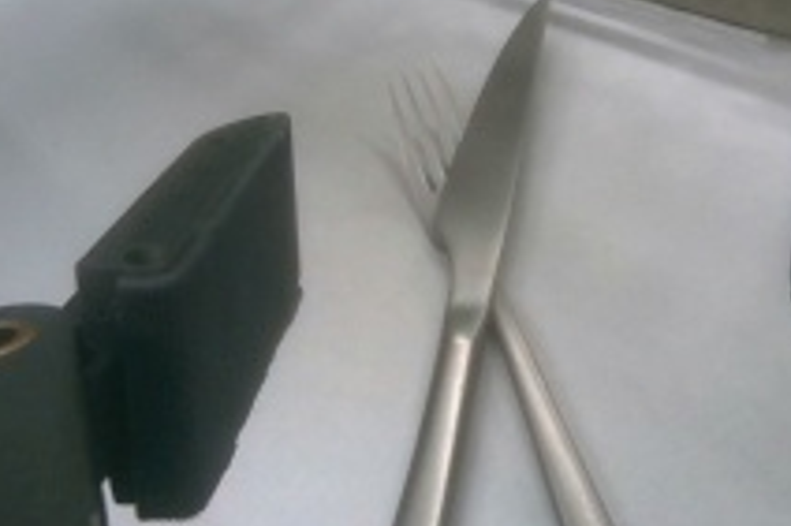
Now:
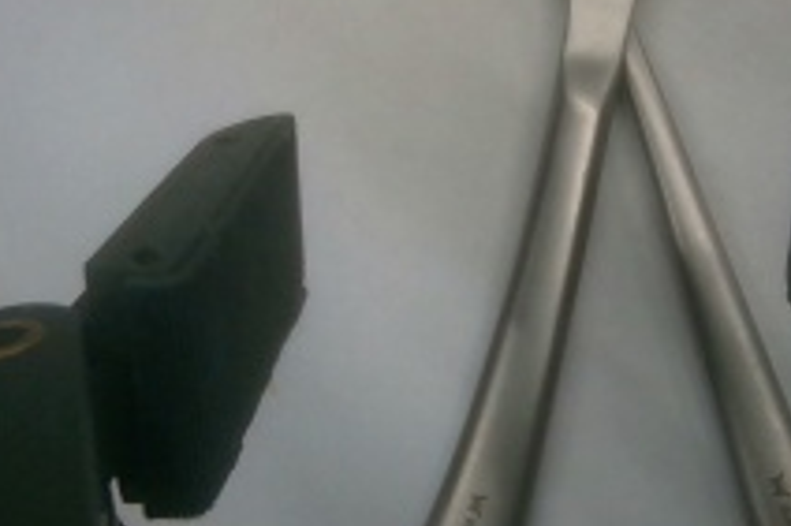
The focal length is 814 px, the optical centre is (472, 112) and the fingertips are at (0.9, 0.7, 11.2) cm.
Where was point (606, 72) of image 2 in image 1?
[478, 315]
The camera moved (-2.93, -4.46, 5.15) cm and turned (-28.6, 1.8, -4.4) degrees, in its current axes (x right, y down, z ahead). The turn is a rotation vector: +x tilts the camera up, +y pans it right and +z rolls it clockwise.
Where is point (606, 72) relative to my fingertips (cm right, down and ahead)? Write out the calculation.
Same point in image 1: (478, 315)
Lens distortion: small
With the camera's turn undone = (478, 315) rotated by (28.6, -1.8, 4.4) degrees = (452, -101)
Parallax in y = -101 - 72 = -173 px
Pixels from centre = -101 - 112 = -213 px
Depth = (focal length * move down - pixels from centre * move ahead) / parallax = (814 * (-4.46) - (-213) * 5.15) / (-173) = (-3630.44 - (-1096.95)) / (-173) = -2533.49 / (-173) = 14.6 cm
Right of the camera = (x - centre x) * depth / focal length = (606 - 472) * 14.6 / 814 = 2.4 cm
Down from the camera = (y - centre y) * depth / focal length = (72 - 112) * 14.6 / 814 = -0.7 cm
Offset = (right, down, depth) - fingertips = (2.4, -0.7, 14.6) - (0.9, 0.7, 11.2) = (1.5, -1.4, 3.4) cm
Would closing now pinch that exact spot? no
